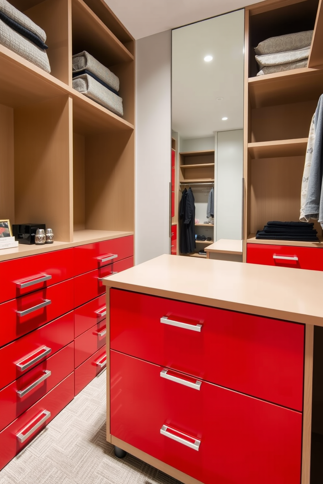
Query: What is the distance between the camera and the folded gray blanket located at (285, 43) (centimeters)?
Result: 177.2cm
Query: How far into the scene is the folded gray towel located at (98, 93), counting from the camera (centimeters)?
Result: 185.1cm
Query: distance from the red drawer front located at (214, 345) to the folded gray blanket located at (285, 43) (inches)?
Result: 67.7in
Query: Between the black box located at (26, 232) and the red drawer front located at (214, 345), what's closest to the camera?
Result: the red drawer front
